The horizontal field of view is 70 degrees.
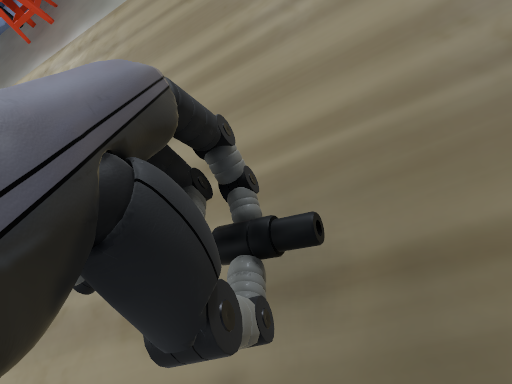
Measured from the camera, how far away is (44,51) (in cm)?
320.2

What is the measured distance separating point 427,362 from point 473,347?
0.060ft

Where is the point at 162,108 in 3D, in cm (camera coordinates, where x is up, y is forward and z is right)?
(2.4, 10.5, -2.7)

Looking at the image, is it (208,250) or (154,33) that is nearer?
(208,250)

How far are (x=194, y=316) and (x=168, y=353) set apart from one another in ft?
0.054

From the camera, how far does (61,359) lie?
253 millimetres

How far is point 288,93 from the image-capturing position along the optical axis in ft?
0.848

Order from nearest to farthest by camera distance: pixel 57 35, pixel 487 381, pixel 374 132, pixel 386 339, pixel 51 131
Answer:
pixel 51 131 → pixel 487 381 → pixel 386 339 → pixel 374 132 → pixel 57 35

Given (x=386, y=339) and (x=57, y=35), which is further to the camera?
(x=57, y=35)

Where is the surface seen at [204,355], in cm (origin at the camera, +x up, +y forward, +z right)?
(-4.2, 9.4, -1.3)

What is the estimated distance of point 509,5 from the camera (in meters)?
0.200

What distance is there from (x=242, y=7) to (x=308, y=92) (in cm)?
15.1

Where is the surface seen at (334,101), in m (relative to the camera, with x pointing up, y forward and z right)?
(0.058, 0.233, 0.050)

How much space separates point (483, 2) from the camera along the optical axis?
0.210m

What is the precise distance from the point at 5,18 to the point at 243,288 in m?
4.316

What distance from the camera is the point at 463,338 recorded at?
0.471 feet

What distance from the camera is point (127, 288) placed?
0.256ft

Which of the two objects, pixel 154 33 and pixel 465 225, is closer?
pixel 465 225

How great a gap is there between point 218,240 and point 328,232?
0.222 feet

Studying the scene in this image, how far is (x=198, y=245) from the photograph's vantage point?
3.33 inches

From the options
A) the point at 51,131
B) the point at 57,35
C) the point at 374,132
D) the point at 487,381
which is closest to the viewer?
the point at 51,131

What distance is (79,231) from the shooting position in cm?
6.2

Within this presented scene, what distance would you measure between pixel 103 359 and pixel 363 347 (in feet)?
0.548
